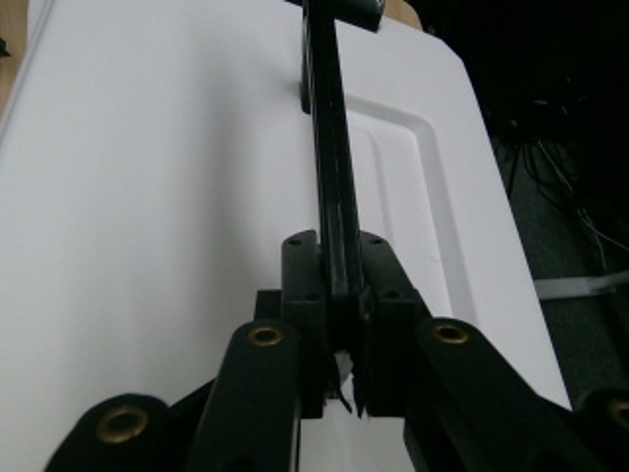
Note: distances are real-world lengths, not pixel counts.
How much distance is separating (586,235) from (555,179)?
0.26 metres

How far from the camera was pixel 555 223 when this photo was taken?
1725 millimetres

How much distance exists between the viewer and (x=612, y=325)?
1.64m

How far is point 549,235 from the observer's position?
168.1 cm

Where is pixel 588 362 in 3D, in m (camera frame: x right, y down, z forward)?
(0.949, 0.440, 1.514)

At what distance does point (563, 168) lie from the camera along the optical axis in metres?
1.86

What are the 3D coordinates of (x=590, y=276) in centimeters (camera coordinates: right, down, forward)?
(107.6, 15.7, 170.5)

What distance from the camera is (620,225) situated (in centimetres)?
186.2

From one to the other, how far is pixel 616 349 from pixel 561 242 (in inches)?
16.71

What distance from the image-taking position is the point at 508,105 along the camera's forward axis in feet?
5.32

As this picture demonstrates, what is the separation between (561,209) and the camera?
1.77 metres

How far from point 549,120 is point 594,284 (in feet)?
2.16

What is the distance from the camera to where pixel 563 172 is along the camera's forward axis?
1.85m

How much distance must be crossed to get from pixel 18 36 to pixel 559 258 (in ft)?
5.85

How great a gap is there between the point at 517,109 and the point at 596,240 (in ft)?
2.17

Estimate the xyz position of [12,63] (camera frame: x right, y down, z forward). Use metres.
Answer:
(-0.228, -0.130, 0.311)

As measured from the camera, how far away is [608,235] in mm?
1802
